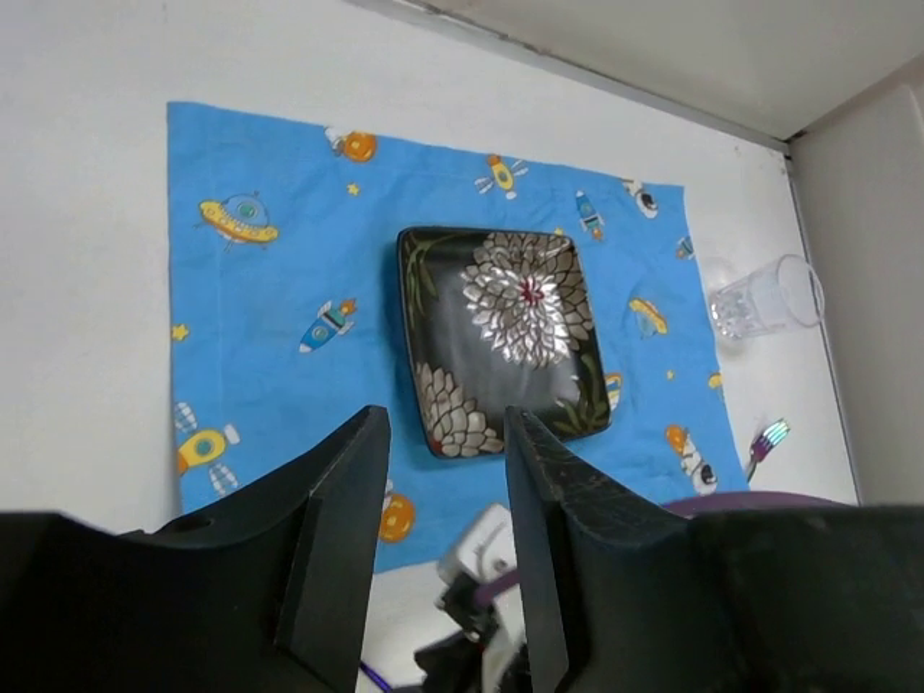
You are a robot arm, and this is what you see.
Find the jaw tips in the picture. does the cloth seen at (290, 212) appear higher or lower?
higher
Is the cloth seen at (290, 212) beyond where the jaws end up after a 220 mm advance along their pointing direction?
yes
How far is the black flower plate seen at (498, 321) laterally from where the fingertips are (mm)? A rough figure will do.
36 right
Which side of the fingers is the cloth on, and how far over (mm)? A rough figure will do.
129 left
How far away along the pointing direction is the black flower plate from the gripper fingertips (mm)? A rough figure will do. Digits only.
257
